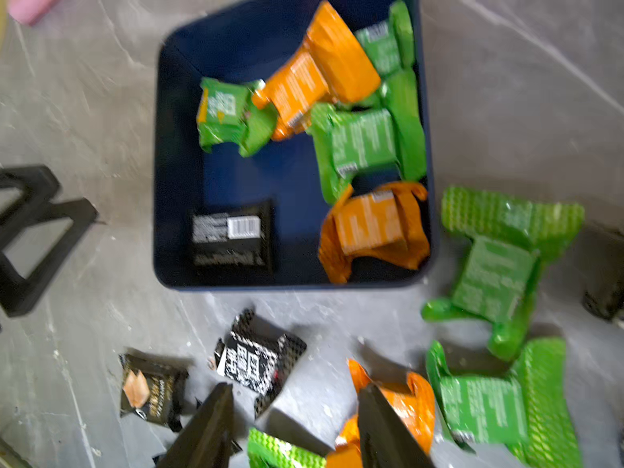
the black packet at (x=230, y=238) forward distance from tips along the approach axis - 13.4 cm
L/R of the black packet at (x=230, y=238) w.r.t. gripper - Left
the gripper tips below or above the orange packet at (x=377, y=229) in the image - Below
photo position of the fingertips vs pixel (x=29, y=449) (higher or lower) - Higher
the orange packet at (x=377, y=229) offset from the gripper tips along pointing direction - 10.0 cm
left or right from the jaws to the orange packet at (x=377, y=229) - Right
